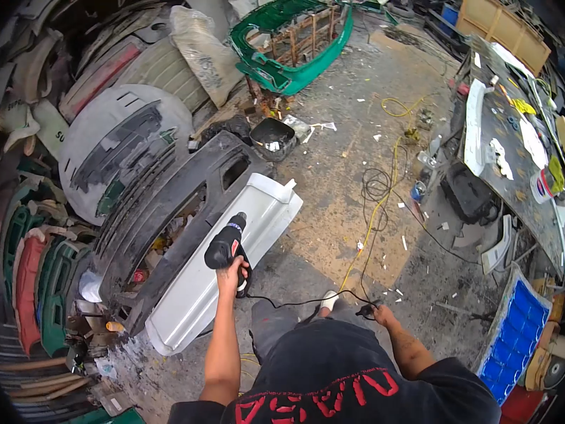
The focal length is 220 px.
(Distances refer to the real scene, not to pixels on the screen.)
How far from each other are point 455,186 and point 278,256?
160.9 centimetres

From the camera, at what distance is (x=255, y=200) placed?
0.92 m

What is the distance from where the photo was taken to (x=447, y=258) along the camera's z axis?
1309 mm

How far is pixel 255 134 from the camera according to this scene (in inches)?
66.14

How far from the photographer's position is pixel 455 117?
1.63 m

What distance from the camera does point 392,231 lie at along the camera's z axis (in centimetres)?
147.1

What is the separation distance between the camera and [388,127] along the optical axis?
5.740ft

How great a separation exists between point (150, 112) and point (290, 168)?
136.6 centimetres

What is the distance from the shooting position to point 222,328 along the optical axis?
456 millimetres

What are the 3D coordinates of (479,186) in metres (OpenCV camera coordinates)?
(1.733, -0.224, 1.304)

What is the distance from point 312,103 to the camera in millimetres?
1902

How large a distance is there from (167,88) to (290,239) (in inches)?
75.79

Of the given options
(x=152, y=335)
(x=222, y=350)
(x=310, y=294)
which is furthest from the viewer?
(x=310, y=294)

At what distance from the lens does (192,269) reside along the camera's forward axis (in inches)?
36.13

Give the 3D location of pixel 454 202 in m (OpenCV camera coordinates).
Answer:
(1.438, -0.079, 1.394)

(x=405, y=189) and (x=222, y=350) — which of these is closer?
(x=222, y=350)

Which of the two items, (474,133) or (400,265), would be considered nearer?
(474,133)

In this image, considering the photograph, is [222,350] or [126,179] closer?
[222,350]

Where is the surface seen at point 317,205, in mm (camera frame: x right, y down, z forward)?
(261, -52, 1598)

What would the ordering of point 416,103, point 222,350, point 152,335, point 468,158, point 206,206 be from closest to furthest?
point 222,350
point 468,158
point 152,335
point 206,206
point 416,103

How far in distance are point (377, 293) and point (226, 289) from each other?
1.22m

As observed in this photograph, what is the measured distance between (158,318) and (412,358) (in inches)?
40.69

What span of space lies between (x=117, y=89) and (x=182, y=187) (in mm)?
1243
